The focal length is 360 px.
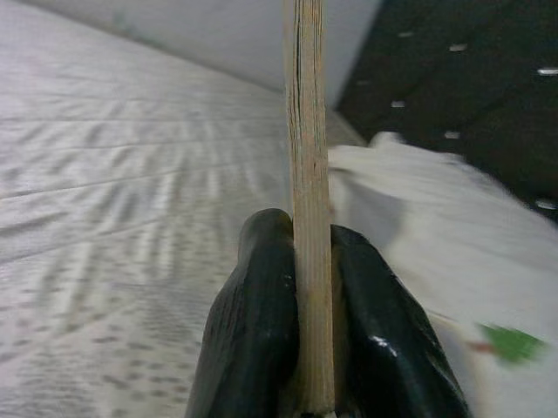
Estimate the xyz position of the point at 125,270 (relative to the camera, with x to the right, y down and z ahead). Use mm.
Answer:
(-162, 67, 370)

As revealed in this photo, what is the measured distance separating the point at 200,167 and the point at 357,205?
0.280 metres

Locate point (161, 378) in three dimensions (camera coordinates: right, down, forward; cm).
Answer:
(-9.7, 14.1, 28.8)

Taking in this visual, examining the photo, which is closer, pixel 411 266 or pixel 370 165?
pixel 411 266

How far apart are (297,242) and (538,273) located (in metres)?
0.402

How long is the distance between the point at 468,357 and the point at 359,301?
0.322 meters

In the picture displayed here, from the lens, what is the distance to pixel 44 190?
1.399 feet

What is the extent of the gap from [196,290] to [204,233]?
0.106 m

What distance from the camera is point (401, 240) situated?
0.444 m

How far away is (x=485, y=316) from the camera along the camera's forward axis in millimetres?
336

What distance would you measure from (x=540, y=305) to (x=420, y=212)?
165 millimetres

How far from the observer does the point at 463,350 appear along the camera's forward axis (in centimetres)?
32.3

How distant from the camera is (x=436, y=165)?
1.869 feet

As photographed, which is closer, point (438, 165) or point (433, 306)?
point (433, 306)

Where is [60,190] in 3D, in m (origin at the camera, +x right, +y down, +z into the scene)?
(-0.273, -0.020, 0.438)

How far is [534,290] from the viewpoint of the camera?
0.350m

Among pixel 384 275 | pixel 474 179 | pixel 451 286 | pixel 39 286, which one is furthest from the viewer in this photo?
pixel 474 179

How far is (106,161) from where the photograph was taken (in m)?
0.533

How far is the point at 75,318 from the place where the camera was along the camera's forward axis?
0.304m

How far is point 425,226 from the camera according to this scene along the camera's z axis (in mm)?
440

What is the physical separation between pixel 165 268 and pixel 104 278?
0.063m

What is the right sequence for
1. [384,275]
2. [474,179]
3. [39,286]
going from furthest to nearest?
[474,179]
[39,286]
[384,275]

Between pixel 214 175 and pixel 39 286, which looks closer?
pixel 39 286
